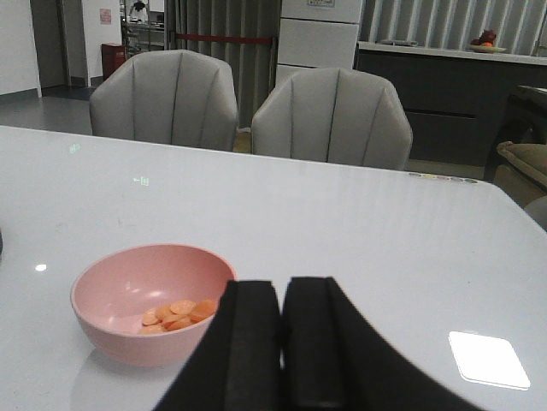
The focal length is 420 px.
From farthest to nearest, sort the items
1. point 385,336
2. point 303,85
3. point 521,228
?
1. point 303,85
2. point 521,228
3. point 385,336

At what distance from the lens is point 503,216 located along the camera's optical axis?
0.706 metres

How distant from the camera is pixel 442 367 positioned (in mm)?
373

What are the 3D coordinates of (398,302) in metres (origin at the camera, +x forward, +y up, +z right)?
(0.457, -0.116, 0.138)

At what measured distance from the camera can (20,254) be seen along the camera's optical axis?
1.592 ft

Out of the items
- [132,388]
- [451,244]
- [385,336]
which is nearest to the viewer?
[132,388]

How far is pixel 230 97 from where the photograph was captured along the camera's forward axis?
1.332 meters

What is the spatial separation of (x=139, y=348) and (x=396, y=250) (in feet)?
1.228

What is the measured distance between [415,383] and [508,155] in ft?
5.576

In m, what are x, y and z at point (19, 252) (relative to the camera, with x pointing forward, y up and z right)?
(0.491, -0.066, -0.292)

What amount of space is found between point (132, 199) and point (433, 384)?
0.633m

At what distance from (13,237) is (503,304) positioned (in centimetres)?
58.0

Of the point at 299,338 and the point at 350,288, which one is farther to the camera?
the point at 350,288

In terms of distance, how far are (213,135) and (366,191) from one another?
713 millimetres

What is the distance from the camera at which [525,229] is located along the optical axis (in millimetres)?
662

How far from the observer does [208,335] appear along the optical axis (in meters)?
0.093

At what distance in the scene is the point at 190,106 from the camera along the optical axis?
1.416 metres

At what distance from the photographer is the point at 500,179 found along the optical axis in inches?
62.01

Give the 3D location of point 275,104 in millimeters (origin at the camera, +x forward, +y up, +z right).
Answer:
(1290, 279, 13)

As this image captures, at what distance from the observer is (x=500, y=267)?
0.546 metres

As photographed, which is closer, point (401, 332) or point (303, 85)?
point (401, 332)

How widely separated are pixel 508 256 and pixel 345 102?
83.9cm

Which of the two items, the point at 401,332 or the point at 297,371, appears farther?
the point at 401,332
